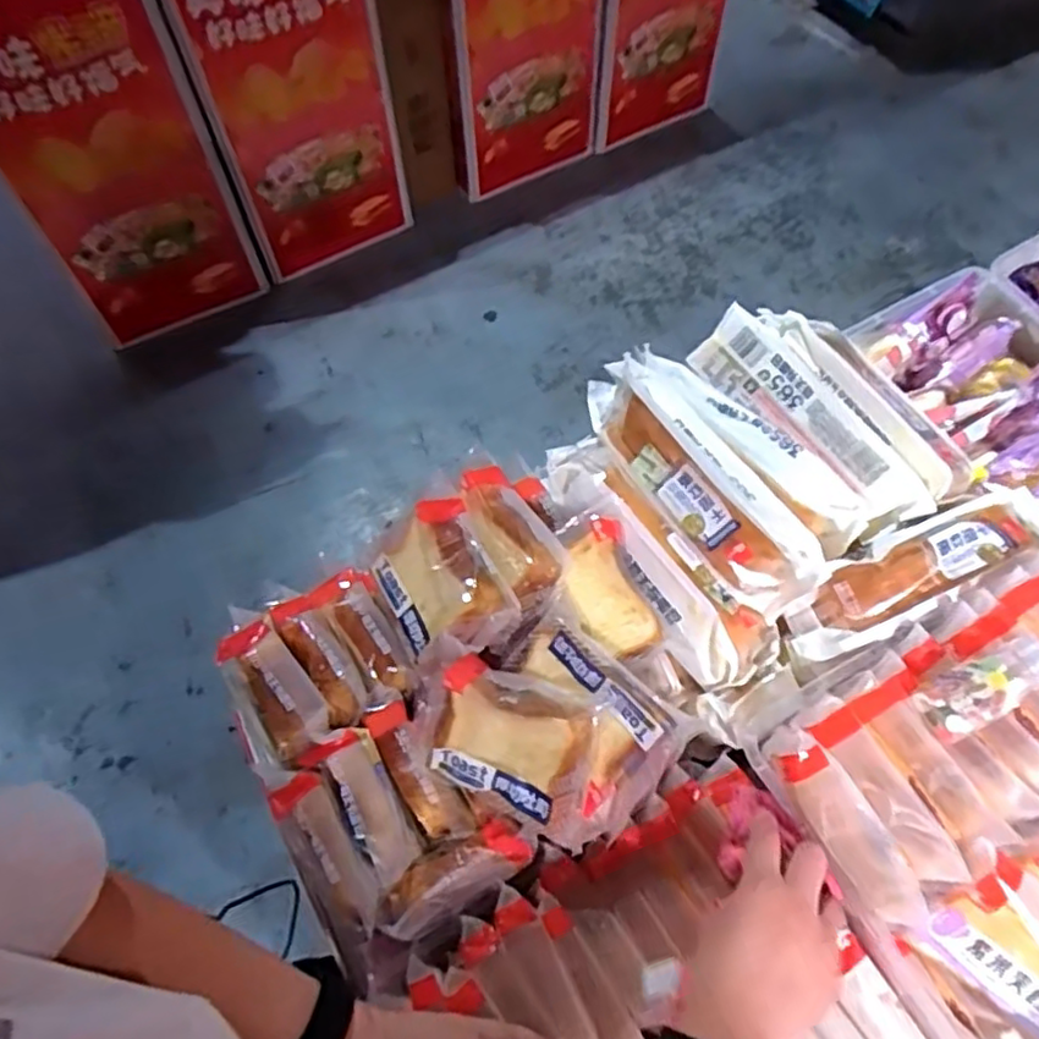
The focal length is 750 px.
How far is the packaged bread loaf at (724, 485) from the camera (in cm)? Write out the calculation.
Opposite edges: (612, 371), (815, 591)
Real size ≈ 24.6 cm
Size in pixels = √((815 - 612)² + (591 - 371)²) = 299 px
Distance from the camera = focal length × real size / size in pixels = 750 × 24.6 / 299 = 61.7 cm
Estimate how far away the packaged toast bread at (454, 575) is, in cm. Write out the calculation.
Opposite edges: (414, 505), (488, 644)
Real size ≈ 12.1 cm
Size in pixels = √((488 - 414)² + (644 - 505)²) = 157 px
Distance from the camera = focal length × real size / size in pixels = 750 × 12.1 / 157 = 57.8 cm
